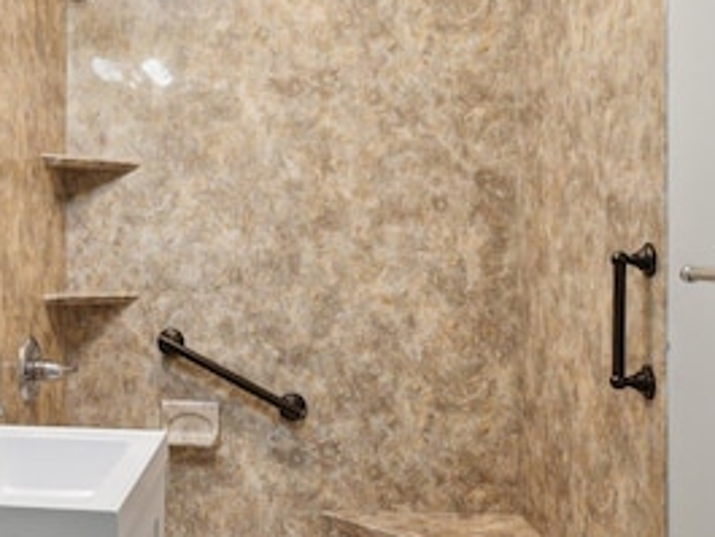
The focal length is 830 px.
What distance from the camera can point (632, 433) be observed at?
184 cm

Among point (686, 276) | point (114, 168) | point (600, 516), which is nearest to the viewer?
point (686, 276)

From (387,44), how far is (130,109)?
0.80m

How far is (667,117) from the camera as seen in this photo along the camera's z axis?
1.72 m

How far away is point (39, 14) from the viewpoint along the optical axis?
226 centimetres

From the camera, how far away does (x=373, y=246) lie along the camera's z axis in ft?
8.56

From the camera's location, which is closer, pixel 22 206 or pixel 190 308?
pixel 22 206

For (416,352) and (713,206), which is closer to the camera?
(713,206)

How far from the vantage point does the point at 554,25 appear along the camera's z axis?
2.35 m

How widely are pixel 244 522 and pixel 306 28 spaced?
1.54 metres

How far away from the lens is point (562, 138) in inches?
89.3

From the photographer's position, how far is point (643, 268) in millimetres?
1787

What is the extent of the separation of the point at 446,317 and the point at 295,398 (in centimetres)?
51

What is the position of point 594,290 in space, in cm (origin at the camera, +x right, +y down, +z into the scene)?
(51, 6, 205)

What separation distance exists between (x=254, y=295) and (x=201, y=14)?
889 mm

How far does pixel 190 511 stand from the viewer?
254cm

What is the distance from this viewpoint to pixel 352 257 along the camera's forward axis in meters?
2.61

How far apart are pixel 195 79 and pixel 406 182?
72 cm

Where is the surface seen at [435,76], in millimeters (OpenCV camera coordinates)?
(209, -566, 2641)

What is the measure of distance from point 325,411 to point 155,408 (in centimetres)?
53

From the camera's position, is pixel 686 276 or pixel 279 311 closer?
pixel 686 276

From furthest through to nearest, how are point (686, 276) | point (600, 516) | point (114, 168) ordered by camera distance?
point (114, 168) → point (600, 516) → point (686, 276)

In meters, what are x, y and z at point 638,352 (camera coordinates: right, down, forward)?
(0.54, 0.18, 1.85)
